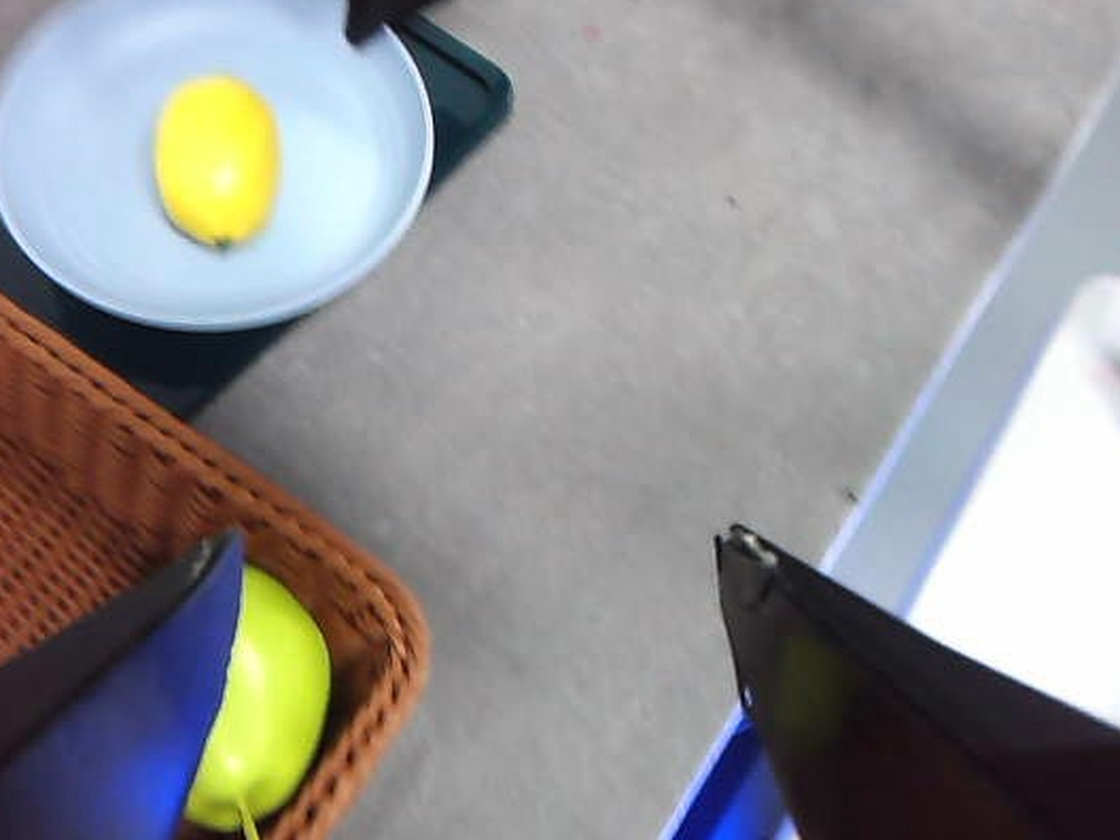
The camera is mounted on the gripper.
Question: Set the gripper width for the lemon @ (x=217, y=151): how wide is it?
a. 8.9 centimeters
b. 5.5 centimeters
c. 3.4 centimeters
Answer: b.

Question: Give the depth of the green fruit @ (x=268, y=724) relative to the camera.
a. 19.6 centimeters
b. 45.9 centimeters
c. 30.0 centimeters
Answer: c.

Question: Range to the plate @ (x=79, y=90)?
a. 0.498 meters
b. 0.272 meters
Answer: a.

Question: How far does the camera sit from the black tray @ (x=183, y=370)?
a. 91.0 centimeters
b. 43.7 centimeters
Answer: b.

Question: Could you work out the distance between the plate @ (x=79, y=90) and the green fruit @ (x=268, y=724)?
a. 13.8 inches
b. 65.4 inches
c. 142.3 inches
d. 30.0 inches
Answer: a.

